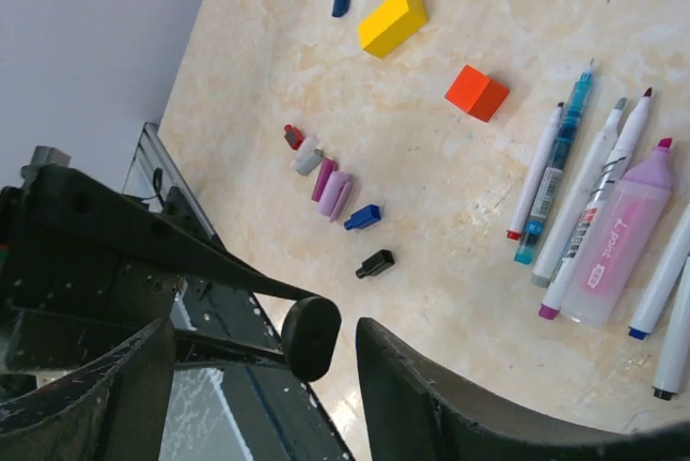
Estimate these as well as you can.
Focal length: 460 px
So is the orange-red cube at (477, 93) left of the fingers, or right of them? right
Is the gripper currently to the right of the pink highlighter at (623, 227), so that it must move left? No.
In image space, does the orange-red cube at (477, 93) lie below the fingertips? No.
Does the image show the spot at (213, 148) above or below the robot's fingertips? Above.
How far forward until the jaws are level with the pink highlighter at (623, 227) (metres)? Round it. 0.09
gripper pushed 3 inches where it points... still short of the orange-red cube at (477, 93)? Yes.
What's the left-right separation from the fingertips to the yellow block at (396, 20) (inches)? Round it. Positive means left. -4
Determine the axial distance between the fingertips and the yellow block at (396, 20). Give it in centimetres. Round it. 30
